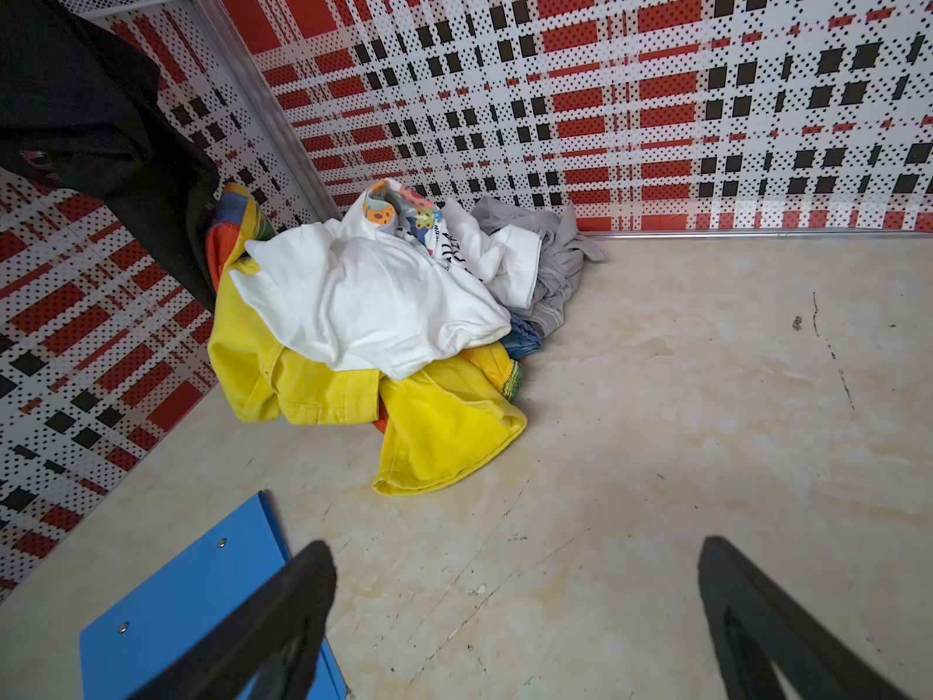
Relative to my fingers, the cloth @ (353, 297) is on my left.
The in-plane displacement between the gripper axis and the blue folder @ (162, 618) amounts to 31 cm left and 27 cm down.
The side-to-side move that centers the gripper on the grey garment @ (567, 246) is 7 cm right.
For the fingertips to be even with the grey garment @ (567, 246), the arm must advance 43 cm.
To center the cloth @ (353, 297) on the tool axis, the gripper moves 14 cm left and 3 cm down.
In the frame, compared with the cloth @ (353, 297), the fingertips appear lower.
